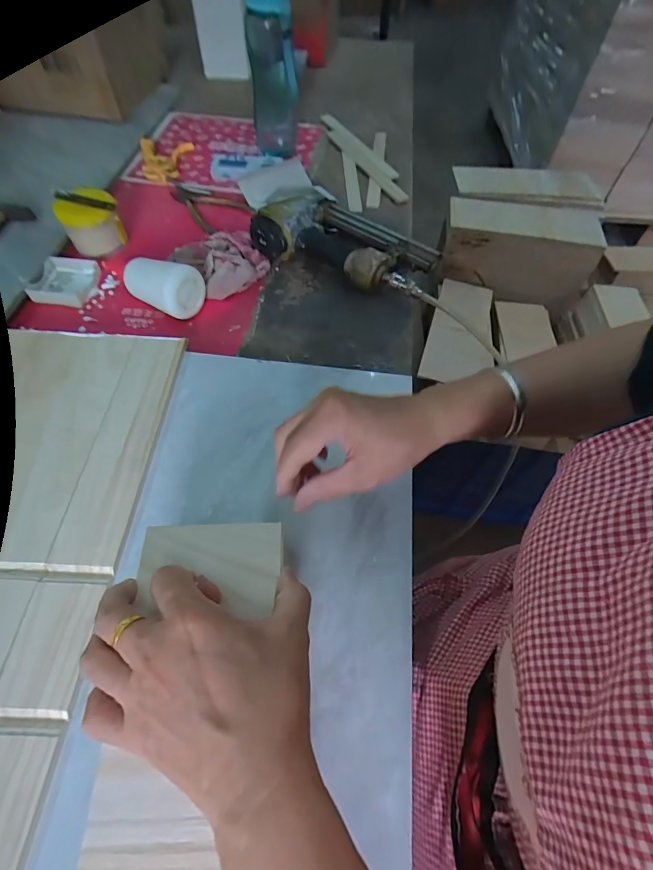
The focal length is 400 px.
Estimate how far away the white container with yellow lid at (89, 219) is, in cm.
57.3
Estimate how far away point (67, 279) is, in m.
0.544
